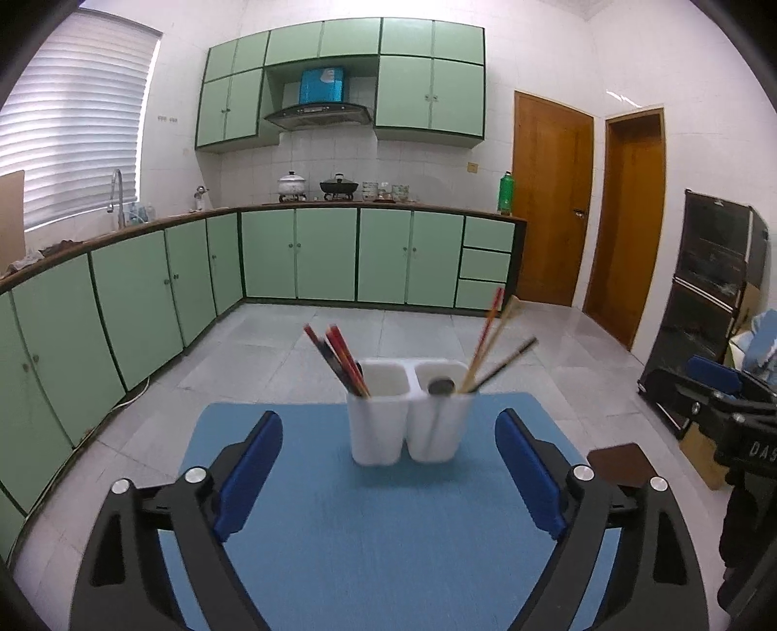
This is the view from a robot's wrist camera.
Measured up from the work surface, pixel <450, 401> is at 114 millimeters.
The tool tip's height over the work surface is 229 millimeters.
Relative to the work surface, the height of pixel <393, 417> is 95 millimeters.
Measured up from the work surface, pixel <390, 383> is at 99 millimeters.
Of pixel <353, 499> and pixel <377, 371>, pixel <377, 371> is higher.
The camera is 317 millimeters above the work surface.
